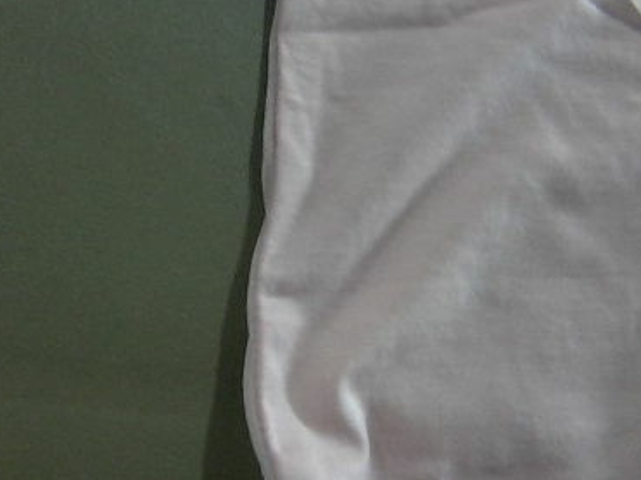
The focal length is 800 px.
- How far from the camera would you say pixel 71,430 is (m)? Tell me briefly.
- Pixel 71,430 has a depth from the camera of 0.161 m.
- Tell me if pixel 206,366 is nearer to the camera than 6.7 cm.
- No
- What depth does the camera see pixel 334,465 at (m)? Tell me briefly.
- The camera is separated from pixel 334,465 by 0.166 m.
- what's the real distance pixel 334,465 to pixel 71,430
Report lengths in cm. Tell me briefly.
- Measured point to point, pixel 334,465 and pixel 71,430 are 5.4 cm apart.
